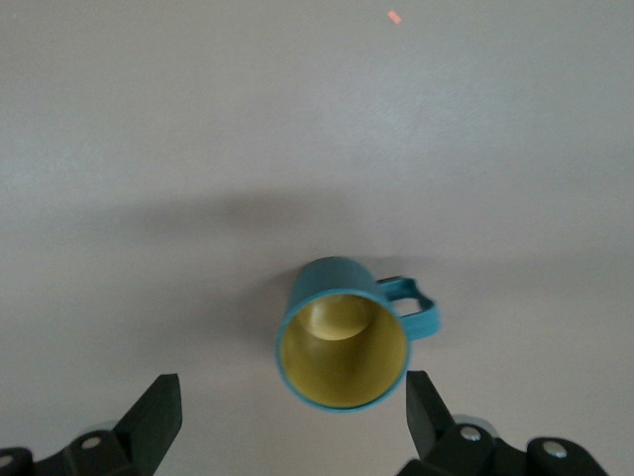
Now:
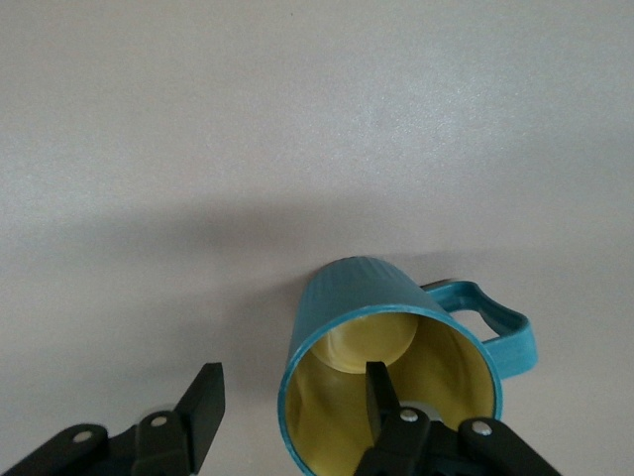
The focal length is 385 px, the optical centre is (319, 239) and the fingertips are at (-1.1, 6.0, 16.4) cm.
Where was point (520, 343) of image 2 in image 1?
[429, 317]
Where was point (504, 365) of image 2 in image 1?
[415, 331]
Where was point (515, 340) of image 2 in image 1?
[426, 315]
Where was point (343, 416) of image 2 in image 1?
[322, 368]
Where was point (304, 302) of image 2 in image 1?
[295, 287]
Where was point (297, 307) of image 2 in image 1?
[291, 291]
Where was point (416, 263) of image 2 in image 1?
[378, 262]
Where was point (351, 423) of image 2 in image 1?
[324, 370]
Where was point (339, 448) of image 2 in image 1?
[320, 387]
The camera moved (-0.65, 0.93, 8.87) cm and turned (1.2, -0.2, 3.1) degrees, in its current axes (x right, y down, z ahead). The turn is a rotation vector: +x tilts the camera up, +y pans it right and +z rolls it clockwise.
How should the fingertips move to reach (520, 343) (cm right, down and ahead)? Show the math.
Same point in image 1: (429, 317)
Lens distortion: small
Without the rotation = (429, 317) rotated by (-1.2, 0.2, -3.1) degrees = (435, 319)
Parallax in x = 435 - 520 = -85 px
Pixels from centre = 435 - 319 = 116 px
Depth = (focal length * move right - pixels from centre * move ahead) / parallax = (385 * (-0.65) - 116 * 8.87) / (-85) = (-250.25 - 1028.92) / (-85) = -1279.17 / (-85) = 15.0 cm
Right of the camera = (x - centre x) * depth / focal length = (520 - 319) * 15.0 / 385 = 7.8 cm
Down from the camera = (y - centre y) * depth / focal length = (343 - 239) * 15.0 / 385 = 4.1 cm
From the fingertips = (right, down, depth) - fingertips = (7.8, 4.1, 15.0) - (-1.1, 6.0, 16.4) = (8.9, -1.9, -1.4) cm
Would closing now pinch that exact spot? no
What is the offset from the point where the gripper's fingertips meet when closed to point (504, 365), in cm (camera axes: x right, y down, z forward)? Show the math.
Same point in image 1: (415, 331)
Lens distortion: small
Without the rotation = (415, 331) rotated by (-1.2, 0.2, -3.1) degrees = (422, 334)
Parallax in x = 422 - 504 = -82 px
Pixels from centre = 422 - 319 = 103 px
Depth = (focal length * move right - pixels from centre * move ahead) / parallax = (385 * (-0.65) - 103 * 8.87) / (-82) = (-250.25 - 913.61) / (-82) = -1163.86 / (-82) = 14.2 cm
Right of the camera ≈ 6.9 cm
Down from the camera ≈ 4.7 cm
From the fingertips = (right, down, depth) - fingertips = (6.9, 4.7, 14.2) - (-1.1, 6.0, 16.4) = (8.0, -1.3, -2.2) cm
Would closing now pinch that exact spot? no
